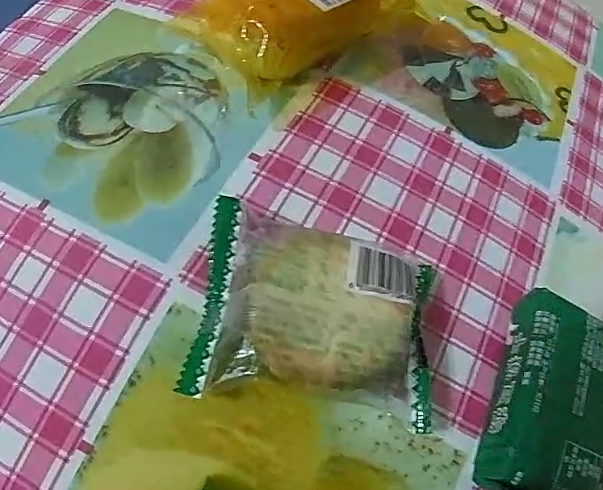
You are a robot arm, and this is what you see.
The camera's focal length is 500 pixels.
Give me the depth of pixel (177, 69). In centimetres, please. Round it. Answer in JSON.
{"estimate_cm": 21}
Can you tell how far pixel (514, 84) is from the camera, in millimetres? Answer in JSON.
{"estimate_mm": 243}
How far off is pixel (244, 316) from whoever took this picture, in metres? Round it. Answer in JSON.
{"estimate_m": 0.14}
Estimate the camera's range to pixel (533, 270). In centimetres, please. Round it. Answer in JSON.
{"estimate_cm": 19}
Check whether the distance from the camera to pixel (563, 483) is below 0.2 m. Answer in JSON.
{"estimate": true}
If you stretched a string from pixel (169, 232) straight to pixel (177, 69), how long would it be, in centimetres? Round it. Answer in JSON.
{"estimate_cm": 9}
